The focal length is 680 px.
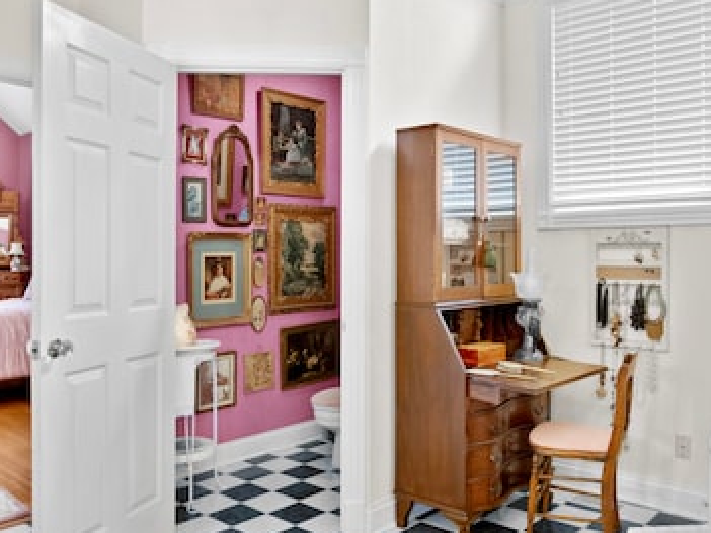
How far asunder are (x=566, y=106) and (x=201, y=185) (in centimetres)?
216

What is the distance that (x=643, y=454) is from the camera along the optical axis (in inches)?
137

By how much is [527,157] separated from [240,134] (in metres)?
1.76

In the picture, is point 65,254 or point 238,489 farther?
point 238,489

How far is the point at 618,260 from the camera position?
355 centimetres

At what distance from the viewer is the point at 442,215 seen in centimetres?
319

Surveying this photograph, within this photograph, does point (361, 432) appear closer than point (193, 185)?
Yes

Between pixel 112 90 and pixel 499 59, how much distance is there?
2292 millimetres

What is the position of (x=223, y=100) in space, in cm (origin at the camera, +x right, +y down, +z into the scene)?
(-80, -101, 418)

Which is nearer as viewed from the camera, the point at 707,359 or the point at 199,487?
the point at 707,359

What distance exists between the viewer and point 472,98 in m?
3.84

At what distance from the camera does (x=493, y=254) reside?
11.6 ft

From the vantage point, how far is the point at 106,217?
2.72m

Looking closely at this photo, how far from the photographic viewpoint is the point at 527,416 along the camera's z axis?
340 cm

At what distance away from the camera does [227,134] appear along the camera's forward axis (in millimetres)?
4219

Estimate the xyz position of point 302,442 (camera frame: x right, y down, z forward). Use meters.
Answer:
(-0.35, 1.20, 4.68)

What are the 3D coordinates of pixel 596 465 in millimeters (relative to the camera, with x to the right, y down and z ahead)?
(1320, 1085, 3696)

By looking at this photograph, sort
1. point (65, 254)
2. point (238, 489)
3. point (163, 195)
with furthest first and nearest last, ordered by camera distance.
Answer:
point (238, 489), point (163, 195), point (65, 254)

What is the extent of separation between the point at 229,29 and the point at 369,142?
82cm

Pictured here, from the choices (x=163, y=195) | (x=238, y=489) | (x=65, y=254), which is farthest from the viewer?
(x=238, y=489)

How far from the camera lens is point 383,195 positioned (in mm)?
3269

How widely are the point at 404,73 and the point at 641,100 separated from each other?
4.08ft

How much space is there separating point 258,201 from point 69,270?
1971 millimetres
